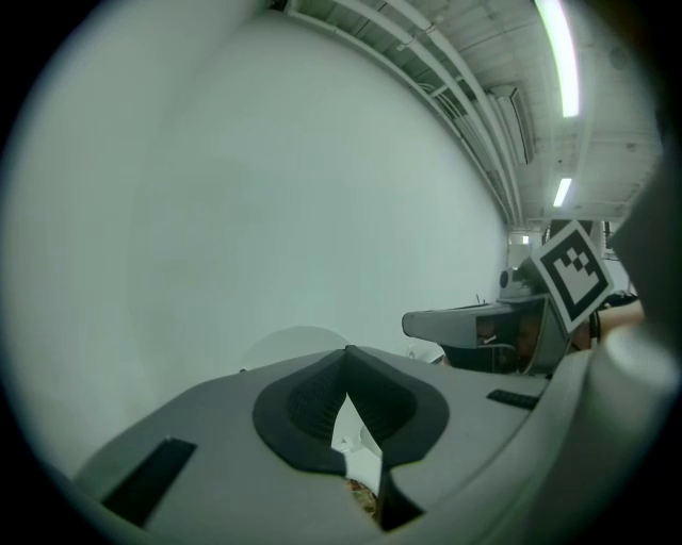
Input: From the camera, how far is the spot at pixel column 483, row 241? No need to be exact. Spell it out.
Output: One thousand seven hundred twenty-six millimetres
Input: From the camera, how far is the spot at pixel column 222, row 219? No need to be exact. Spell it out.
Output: Four hundred forty-eight millimetres
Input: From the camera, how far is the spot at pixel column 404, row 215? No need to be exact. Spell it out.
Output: Eight hundred seventy-two millimetres
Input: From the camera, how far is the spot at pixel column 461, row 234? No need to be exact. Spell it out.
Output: One thousand three hundred ten millimetres
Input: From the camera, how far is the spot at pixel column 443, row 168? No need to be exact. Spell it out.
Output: One thousand one hundred one millimetres
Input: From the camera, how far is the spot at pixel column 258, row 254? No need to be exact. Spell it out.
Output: Five hundred twenty-six millimetres
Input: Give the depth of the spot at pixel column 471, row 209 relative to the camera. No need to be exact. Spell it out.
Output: One thousand four hundred forty-seven millimetres
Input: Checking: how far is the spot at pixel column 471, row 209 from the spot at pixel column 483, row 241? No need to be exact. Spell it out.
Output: Six hundred millimetres
